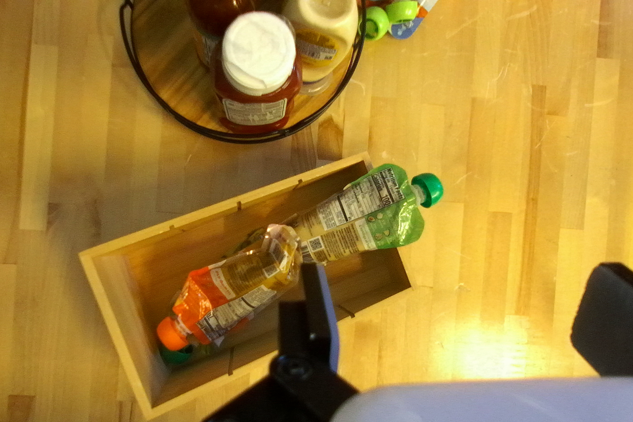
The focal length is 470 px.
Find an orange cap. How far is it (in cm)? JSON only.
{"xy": [173, 339], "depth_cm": 42.7}
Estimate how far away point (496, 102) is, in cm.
51.8
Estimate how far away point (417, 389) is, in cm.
8.0
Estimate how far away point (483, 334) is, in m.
0.521
